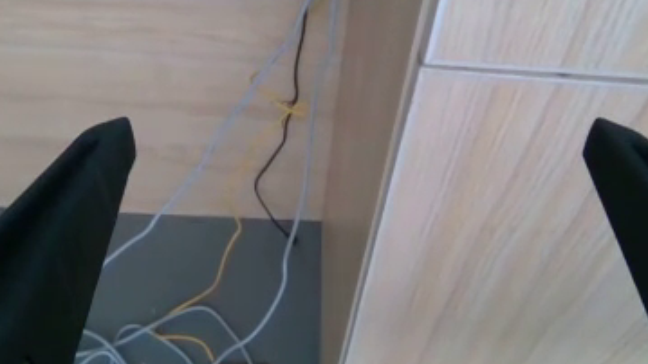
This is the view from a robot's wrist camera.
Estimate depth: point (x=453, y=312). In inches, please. Approximately 24.1 in.
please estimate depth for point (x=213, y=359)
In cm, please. Estimated at 111.0 cm.
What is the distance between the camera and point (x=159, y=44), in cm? 99.4 cm, roughly.
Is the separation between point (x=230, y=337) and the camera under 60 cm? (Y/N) N
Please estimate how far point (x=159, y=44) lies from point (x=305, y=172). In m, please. Around 0.369 m, point to point.
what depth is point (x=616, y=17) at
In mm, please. Around 357 mm.
